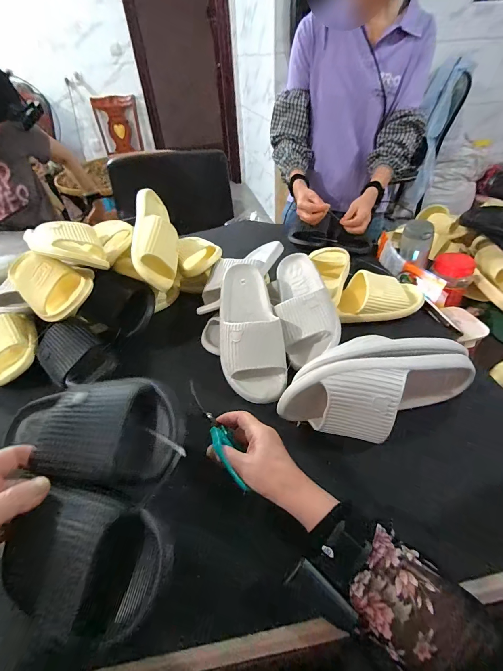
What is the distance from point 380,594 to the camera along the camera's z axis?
0.28m

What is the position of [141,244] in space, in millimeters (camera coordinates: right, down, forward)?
(-207, -173, 586)

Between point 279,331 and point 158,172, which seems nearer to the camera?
point 279,331

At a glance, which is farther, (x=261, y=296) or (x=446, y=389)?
(x=261, y=296)

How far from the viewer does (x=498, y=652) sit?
1.934 ft

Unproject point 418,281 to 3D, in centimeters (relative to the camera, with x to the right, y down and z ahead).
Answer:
(40.3, -13.0, 75.0)

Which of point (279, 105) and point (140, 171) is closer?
point (279, 105)

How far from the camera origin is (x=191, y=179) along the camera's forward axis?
1.47 metres

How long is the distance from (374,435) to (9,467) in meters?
0.41

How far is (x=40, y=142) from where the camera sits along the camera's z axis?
1125mm

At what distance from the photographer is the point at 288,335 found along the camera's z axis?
545mm

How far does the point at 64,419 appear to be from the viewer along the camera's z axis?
0.32 meters

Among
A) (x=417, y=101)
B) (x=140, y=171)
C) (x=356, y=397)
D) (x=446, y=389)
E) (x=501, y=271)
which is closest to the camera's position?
(x=356, y=397)

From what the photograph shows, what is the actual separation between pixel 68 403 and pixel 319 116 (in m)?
1.04

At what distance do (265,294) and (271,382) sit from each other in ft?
0.55

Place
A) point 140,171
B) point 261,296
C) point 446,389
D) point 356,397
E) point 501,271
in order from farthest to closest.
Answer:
point 140,171 → point 501,271 → point 261,296 → point 446,389 → point 356,397

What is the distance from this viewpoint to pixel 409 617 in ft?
0.88

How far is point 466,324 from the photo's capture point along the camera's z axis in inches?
27.84

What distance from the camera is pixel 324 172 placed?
3.307 feet

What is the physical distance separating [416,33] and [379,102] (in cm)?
16.5

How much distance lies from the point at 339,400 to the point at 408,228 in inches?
21.27

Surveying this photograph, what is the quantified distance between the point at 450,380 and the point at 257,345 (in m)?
0.29

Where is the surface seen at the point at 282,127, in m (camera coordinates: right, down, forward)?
(0.095, -0.632, 0.944)
